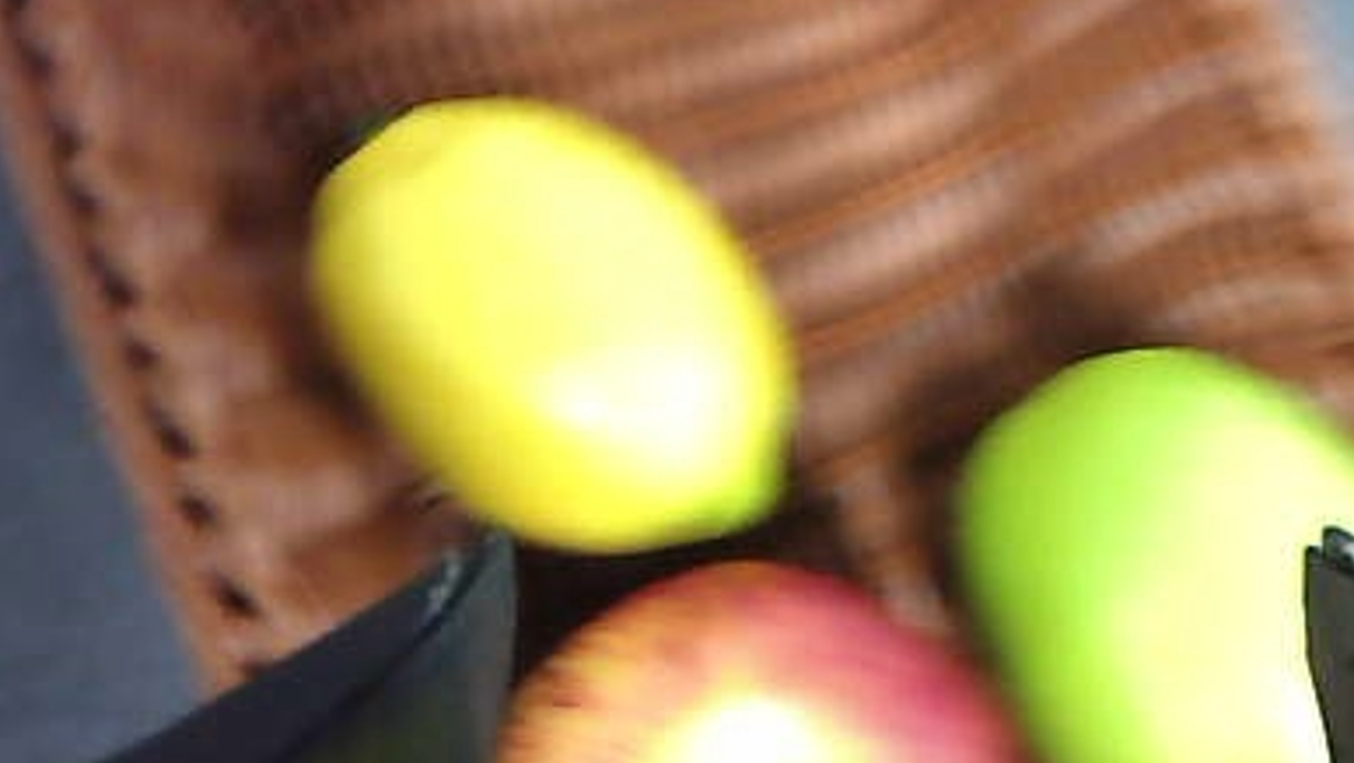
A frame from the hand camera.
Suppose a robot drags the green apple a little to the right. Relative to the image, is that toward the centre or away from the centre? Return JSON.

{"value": "away from the centre"}

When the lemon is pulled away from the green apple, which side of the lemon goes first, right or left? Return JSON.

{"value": "left"}

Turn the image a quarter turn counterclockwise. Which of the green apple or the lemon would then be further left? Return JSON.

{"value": "the lemon"}

